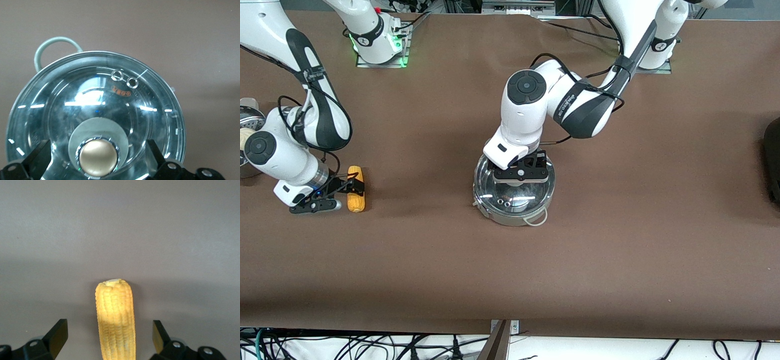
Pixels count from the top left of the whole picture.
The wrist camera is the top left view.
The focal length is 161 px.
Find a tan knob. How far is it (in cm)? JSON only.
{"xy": [98, 158], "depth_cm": 16.1}
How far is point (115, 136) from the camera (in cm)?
18.3
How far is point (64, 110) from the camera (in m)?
0.248
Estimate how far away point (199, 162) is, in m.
0.364
